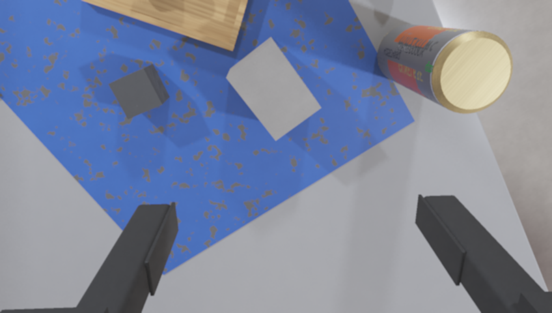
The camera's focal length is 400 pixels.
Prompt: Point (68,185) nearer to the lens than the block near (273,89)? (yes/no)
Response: No

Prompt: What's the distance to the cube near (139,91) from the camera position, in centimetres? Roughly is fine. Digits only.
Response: 35

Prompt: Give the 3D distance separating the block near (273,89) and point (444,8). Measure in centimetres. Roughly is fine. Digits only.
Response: 113

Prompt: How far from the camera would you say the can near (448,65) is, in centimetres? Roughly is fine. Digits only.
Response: 26

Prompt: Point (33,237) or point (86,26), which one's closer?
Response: point (86,26)

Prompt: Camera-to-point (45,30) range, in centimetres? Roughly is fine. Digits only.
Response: 36

